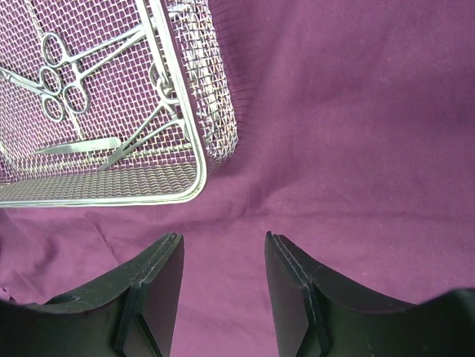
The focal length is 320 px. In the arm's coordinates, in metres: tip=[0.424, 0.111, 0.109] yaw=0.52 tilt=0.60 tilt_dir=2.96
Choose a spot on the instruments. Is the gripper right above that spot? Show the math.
Instruments: at (61, 78)
Spot straight below the gripper: (283, 164)
Offset right in the image ≈ -0.209 m
Offset up in the image ≈ 0.043 m
Image right, in the arm's axes = (cos(yaw), sin(yaw)) = (cos(0.52), sin(0.52)) = (0.868, 0.497)
Image up, in the arm's axes = (-sin(yaw), cos(yaw)) = (-0.497, 0.868)
Move = offset right × image right + offset up × image up = -0.209 × (0.868, 0.497) + 0.043 × (-0.497, 0.868) = (-0.203, -0.067) m
Goal = tip + move = (0.424, 0.111) + (-0.203, -0.067) = (0.221, 0.044) m
Length of the move = √((-0.203)² + (-0.067)²) = 0.214 m
Lined up (within 0.02 m)? 0.214 ≥ 0.02, so no
